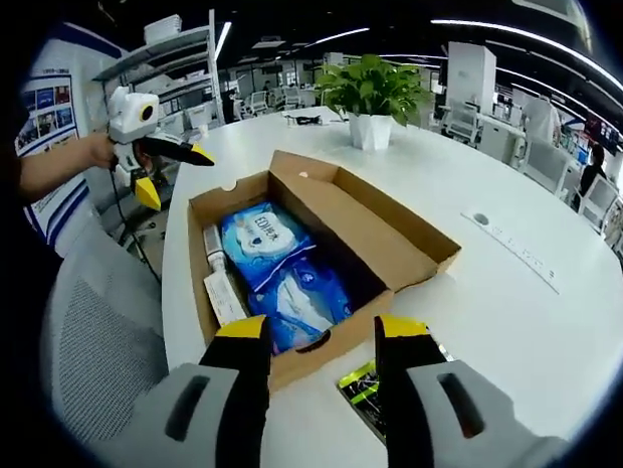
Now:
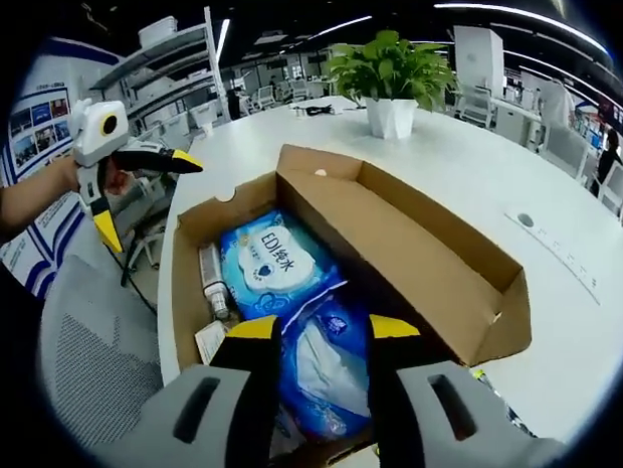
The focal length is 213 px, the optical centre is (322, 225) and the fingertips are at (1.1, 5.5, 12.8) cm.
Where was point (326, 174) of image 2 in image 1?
[307, 176]
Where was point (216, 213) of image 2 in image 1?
[220, 200]
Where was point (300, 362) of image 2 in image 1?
[280, 300]
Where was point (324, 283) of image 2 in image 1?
[299, 246]
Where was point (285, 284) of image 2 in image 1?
[273, 249]
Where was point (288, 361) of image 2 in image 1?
[271, 299]
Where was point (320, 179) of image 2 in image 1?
[303, 179]
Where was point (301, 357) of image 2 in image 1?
[280, 297]
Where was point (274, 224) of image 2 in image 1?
[265, 211]
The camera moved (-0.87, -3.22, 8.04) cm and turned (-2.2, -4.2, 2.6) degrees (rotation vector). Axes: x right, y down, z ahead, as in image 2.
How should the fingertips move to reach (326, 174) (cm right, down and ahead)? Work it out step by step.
Same point in image 1: (307, 176)
Lens distortion: small
Without the rotation = (307, 176) rotated by (2.2, 4.2, -2.6) degrees = (320, 168)
Shift in x = 320 - 326 = -6 px, too small to triangulate
Depth by eye ~ 33.1 cm
Right of the camera ~ 0.5 cm
Down from the camera ~ -8.1 cm
Offset = (right, down, depth) - fingertips = (0.5, -8.1, 33.1) - (1.1, 5.5, 12.8) = (-0.6, -13.6, 20.3) cm
Would closing now pinch that exact spot? no
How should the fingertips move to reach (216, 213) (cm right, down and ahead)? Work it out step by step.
Same point in image 1: (220, 200)
Lens distortion: too large to triangulate
Depth by eye ~ 26.3 cm
Right of the camera ~ -14.4 cm
Down from the camera ~ -1.6 cm
Offset = (right, down, depth) - fingertips = (-14.4, -1.6, 26.3) - (1.1, 5.5, 12.8) = (-15.5, -7.1, 13.5) cm
Would closing now pinch that exact spot? no
